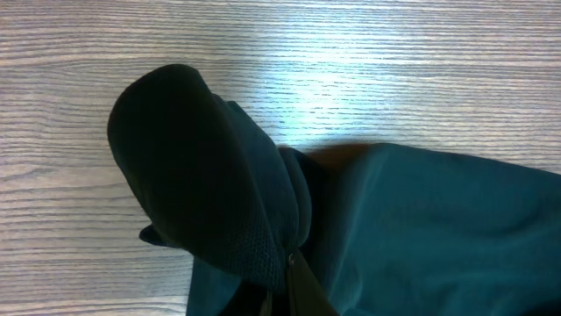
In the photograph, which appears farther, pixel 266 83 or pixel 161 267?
pixel 161 267

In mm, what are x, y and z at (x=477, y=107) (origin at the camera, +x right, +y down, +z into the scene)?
(179, -47, 258)

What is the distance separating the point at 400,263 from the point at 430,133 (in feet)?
0.42

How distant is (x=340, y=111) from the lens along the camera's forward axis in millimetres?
247

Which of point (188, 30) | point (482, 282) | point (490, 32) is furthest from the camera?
point (482, 282)

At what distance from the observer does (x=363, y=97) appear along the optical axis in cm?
24.7

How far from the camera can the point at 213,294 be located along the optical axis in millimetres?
259

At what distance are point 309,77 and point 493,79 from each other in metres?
0.17

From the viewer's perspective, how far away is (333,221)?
0.841 ft

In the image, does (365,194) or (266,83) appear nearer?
(266,83)

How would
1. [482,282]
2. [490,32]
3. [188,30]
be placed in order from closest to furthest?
1. [188,30]
2. [490,32]
3. [482,282]

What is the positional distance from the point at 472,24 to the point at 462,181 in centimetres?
14.0

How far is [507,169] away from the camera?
26.9 centimetres

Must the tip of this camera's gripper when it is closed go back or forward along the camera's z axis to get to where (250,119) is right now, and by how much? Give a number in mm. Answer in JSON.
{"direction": "forward", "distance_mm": 141}

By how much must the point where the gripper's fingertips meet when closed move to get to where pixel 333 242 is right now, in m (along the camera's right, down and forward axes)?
(0.048, 0.042, 0.161)

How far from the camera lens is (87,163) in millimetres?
235

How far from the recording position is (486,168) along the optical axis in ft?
0.88

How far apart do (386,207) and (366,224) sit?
2.4 cm

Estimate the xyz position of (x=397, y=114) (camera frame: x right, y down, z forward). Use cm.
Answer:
(10.3, -3.9, 25.2)

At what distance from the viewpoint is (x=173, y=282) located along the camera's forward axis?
262 mm

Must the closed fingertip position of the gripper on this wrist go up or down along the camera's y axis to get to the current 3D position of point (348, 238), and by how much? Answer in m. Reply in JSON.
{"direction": "down", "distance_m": 0.038}

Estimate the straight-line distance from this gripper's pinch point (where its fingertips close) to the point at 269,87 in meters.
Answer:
0.17

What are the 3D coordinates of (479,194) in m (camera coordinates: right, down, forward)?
(0.191, 0.034, 0.272)

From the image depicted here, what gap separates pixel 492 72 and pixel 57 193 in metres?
0.39

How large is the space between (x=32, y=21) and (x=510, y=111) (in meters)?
0.41

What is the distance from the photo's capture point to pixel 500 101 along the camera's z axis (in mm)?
259

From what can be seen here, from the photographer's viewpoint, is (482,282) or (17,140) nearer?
(17,140)
